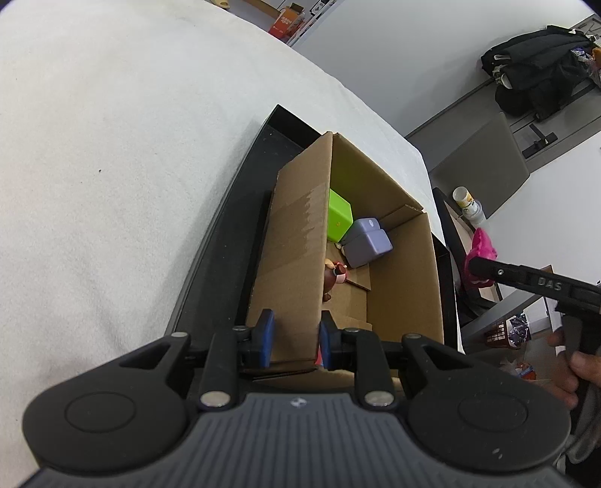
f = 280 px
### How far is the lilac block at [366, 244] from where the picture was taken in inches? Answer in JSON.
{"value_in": 11.6}

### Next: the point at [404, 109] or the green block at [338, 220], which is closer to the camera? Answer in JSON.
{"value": "green block at [338, 220]"}

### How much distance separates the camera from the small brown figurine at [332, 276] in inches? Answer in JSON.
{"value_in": 10.3}

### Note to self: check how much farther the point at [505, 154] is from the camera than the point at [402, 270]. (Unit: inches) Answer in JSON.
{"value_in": 19.7}

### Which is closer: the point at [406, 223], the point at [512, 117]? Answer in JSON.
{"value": "point at [406, 223]"}

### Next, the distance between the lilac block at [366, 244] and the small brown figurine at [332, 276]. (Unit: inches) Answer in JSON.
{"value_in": 2.4}

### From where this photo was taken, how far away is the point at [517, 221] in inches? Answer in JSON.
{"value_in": 34.9}

